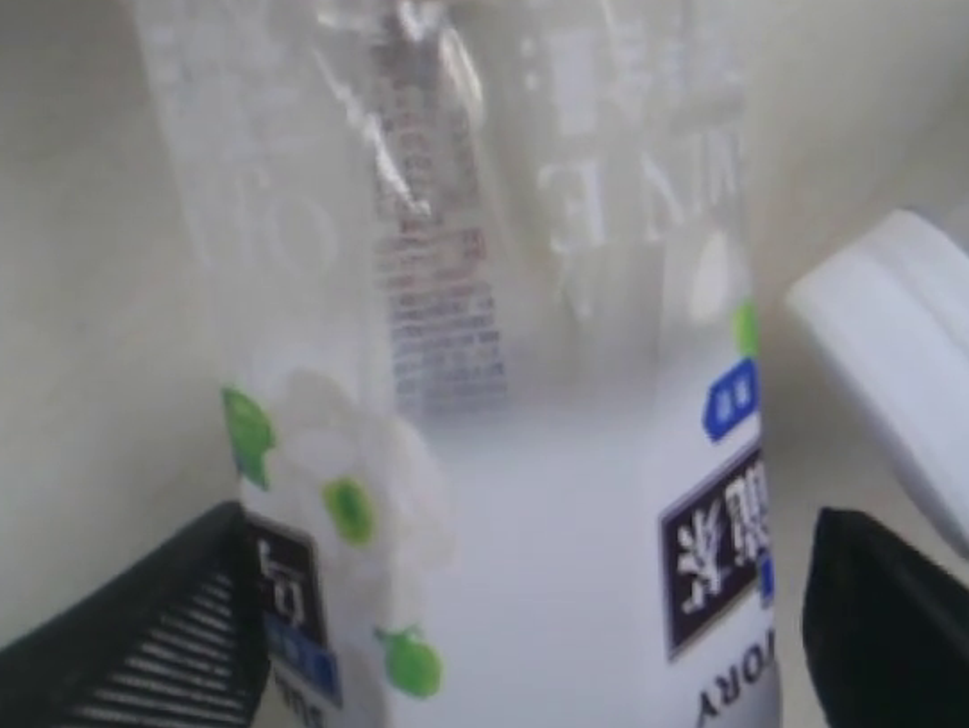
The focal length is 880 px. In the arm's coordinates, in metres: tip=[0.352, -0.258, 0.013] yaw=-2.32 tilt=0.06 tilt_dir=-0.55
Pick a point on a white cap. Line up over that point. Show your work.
White cap: at (950, 410)
Where the gripper would land: (556, 568)
Gap right in the picture ≈ 0.039 m
Gap up in the picture ≈ 0.032 m
Picture right, in the arm's axes = (cos(yaw), sin(yaw)) = (cos(-2.32), sin(-2.32)) = (-0.681, -0.732)
Picture up, in the arm's axes = (-sin(yaw), cos(yaw)) = (0.732, -0.681)
Move = gap right * picture right + gap up * picture up = 0.039 * (-0.681, -0.732) + 0.032 * (0.732, -0.681) = (-0.003, -0.050) m
New position = tip + move = (0.352, -0.258) + (-0.003, -0.050) = (0.349, -0.308) m
Length of the move = sqrt((-0.003)^2 + (-0.050)^2) = 0.050 m
Lined up before moving (within 0.02 m)? 0.050 >= 0.02, so no
